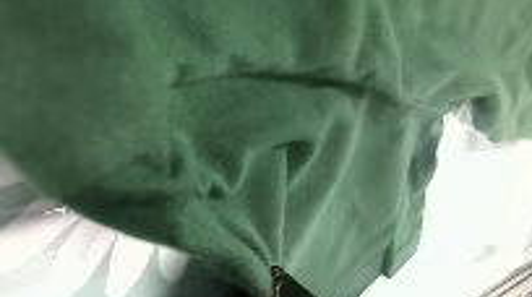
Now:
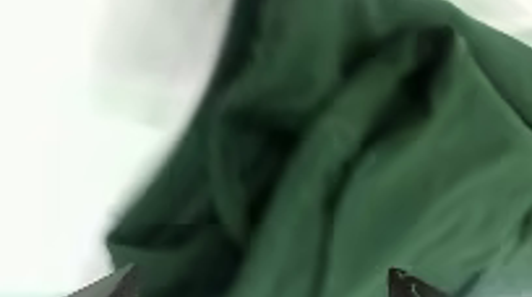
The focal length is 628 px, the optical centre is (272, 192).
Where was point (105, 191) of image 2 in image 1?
out of view
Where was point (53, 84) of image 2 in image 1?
out of view
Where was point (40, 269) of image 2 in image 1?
out of view
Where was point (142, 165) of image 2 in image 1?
out of view
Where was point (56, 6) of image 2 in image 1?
out of view
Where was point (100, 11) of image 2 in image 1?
out of view
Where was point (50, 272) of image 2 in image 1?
out of view
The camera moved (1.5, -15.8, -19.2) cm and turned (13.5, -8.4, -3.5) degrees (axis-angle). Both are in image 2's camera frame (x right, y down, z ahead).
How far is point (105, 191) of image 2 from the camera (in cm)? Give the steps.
In image 1: out of view, so can't triangulate
Depth ≈ 23.3 cm
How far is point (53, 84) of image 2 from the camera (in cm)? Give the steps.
In image 1: out of view, so can't triangulate
Depth ≈ 20.8 cm
